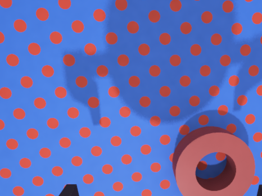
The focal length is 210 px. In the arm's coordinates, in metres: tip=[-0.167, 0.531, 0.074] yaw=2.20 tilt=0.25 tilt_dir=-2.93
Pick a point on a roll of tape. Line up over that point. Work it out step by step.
Roll of tape: pixel (219, 185)
Where the gripper would land: (159, 156)
Error right in the image ≈ 0.048 m
Error up in the image ≈ -0.023 m
Image right, in the arm's axes = (cos(yaw), sin(yaw)) = (cos(2.20), sin(2.20)) = (-0.589, 0.808)
Image up, in the arm's axes = (-sin(yaw), cos(yaw)) = (-0.808, -0.589)
Move = error right × image right + error up × image up = 0.048 × (-0.589, 0.808) + (-0.023) × (-0.808, -0.589) = (-0.010, 0.052) m
New position = tip + move = (-0.167, 0.531) + (-0.010, 0.052) = (-0.177, 0.583) m
Length of the move = √((-0.010)² + 0.052²) = 0.053 m
Lined up to begin with (within 0.02 m)? 0.053 ≥ 0.02, so no
